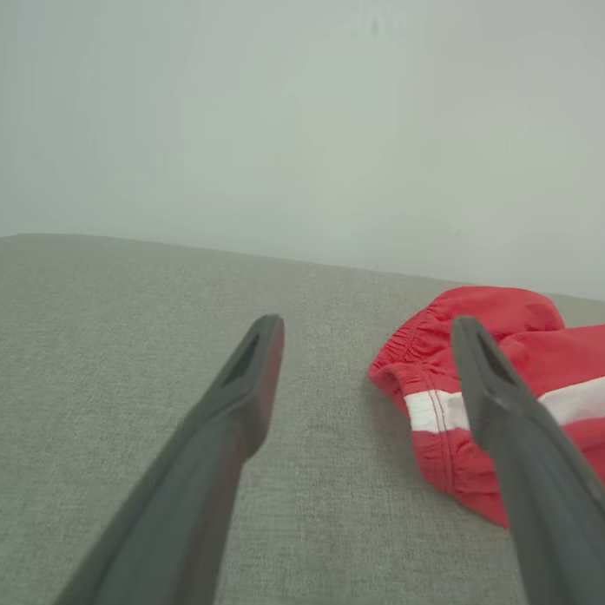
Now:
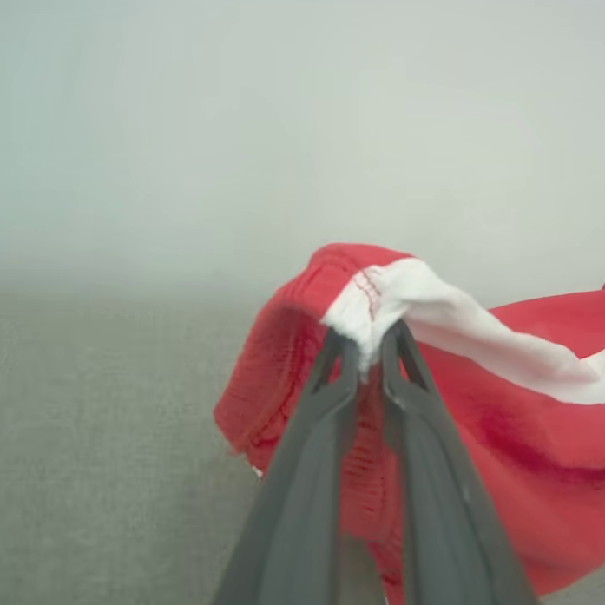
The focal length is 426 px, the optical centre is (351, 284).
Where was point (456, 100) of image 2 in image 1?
[556, 107]
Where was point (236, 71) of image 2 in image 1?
[382, 109]
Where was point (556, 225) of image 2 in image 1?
out of view
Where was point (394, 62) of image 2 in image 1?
[500, 85]
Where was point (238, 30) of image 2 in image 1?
[383, 81]
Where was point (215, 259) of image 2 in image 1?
[367, 256]
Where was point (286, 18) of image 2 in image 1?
[416, 67]
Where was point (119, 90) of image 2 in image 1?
[305, 133]
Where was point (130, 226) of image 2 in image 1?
[307, 232]
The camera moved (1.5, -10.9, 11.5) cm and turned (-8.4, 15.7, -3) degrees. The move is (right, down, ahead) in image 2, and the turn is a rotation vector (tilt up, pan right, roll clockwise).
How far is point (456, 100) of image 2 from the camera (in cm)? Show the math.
Same point in image 1: (556, 107)
Lens distortion: small
Corrected for the turn = (556, 107) rotated by (8.4, -15.7, 3) degrees = (445, 57)
Shift in y = 57 - 100 = -43 px
Pixels from centre = 57 - 284 = -227 px
Depth = (focal length * move down - pixels from centre * move ahead) / shift = (426 * (-10.9) - (-227) * 11.5) / (-43) = (-4643.4 - (-2610.5)) / (-43) = -2032.9 / (-43) = 47.3 cm
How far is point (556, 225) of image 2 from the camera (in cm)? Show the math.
Same point in image 1: out of view, so can't triangulate
Depth by eye: about 63.2 cm
